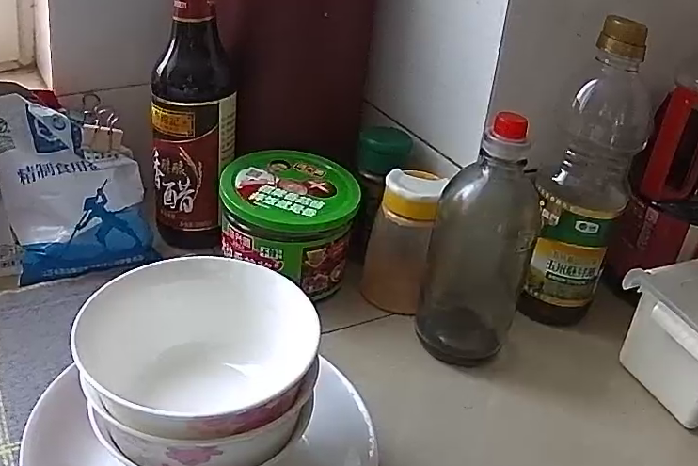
If you spun the picture half a turn, which of the dark vinegar bottle located at 191,79 or the green-lidded jar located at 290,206 would sit higher in the frame?
the green-lidded jar
On a centred gripper, which side is a bumper pad against the dark vinegar bottle located at 191,79 least needed, left or right?
right
